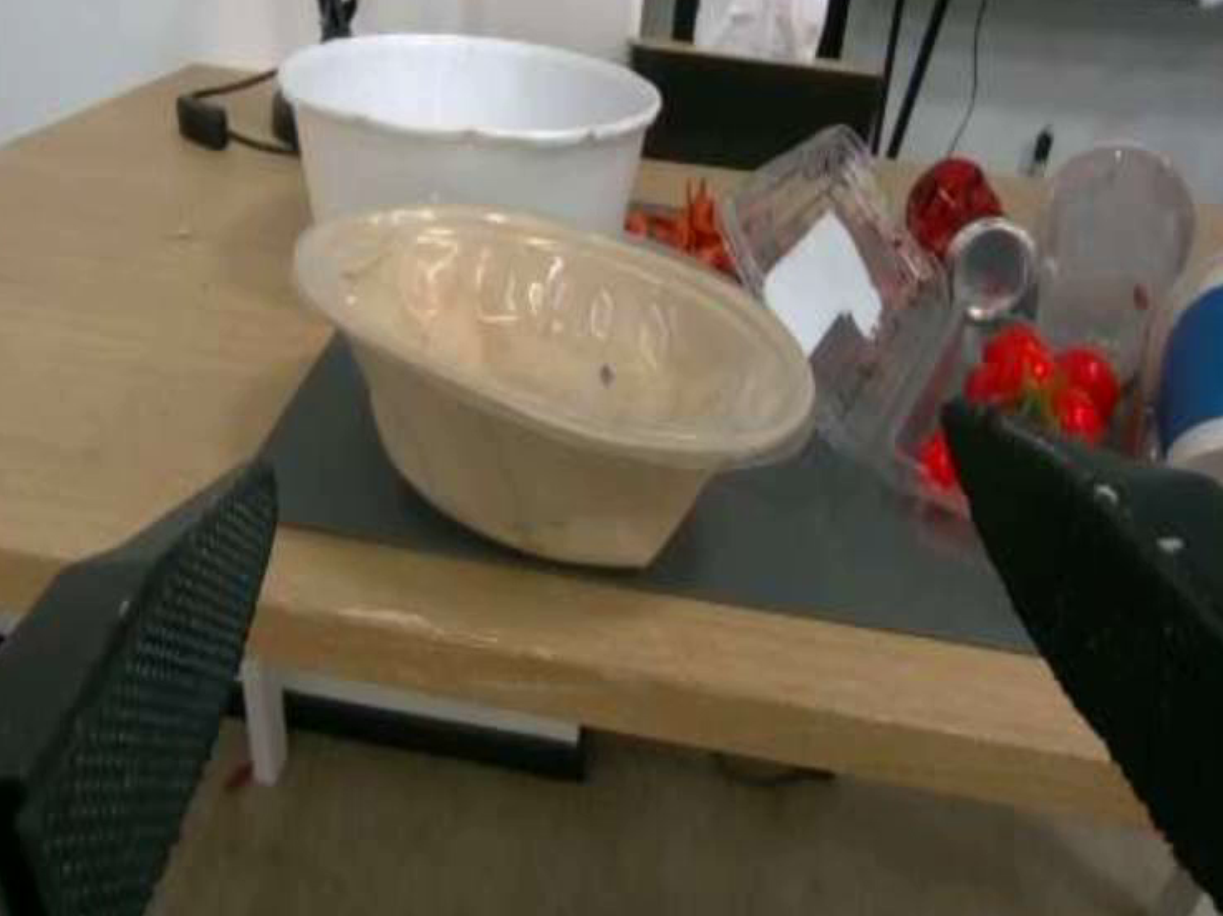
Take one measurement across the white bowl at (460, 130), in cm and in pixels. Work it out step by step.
True size ≈ 17.4 cm
Edge pixels: (296, 124), (641, 138)
Apparent size = √((641 − 296)² + (138 − 124)²) = 345 px
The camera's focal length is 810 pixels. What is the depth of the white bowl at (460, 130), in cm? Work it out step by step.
Distance = focal length × true size ÷ apparent size = 810 × 17.4 ÷ 345 = 40.9 cm
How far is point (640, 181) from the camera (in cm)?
68.1
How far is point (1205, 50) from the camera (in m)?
2.523
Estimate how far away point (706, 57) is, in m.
0.693
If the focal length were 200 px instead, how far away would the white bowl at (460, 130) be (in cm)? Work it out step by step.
Distance = focal length × true size ÷ apparent size = 200 × 17.4 ÷ 345 = 10.1 cm
